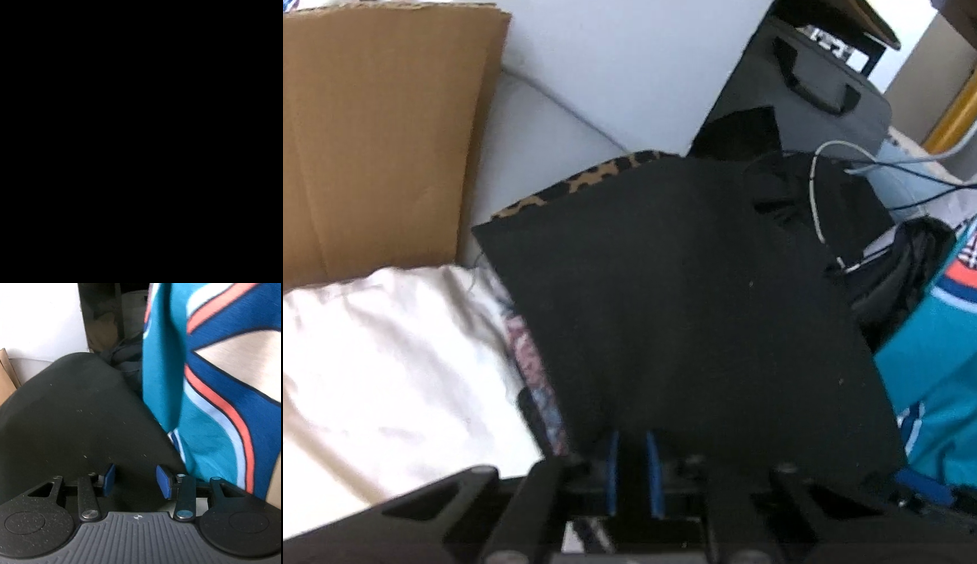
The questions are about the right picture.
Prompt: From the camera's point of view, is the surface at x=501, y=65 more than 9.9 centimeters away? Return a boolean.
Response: True

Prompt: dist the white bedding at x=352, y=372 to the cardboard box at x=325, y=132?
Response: Approximately 14.2 centimeters

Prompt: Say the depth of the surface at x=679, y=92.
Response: Approximately 30.6 centimeters

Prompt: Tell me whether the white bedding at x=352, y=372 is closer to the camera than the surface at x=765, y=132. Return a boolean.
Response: True

